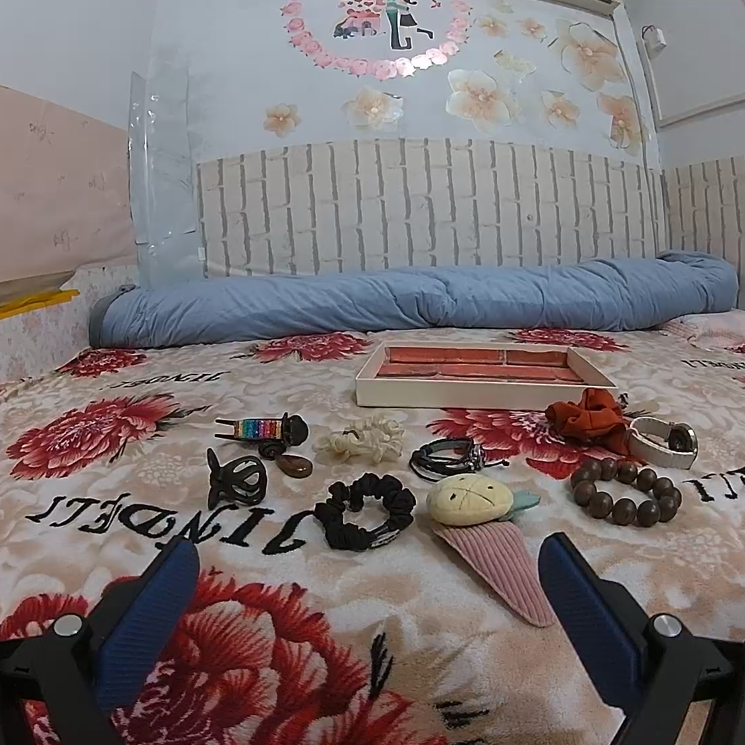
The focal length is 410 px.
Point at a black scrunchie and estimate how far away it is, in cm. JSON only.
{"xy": [398, 499], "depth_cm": 27.9}
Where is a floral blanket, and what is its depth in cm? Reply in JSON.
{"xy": [331, 708], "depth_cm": 14.3}
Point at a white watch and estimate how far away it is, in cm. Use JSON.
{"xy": [676, 451], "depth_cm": 31.4}
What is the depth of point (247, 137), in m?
1.166
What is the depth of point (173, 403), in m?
0.545
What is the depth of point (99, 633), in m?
0.062
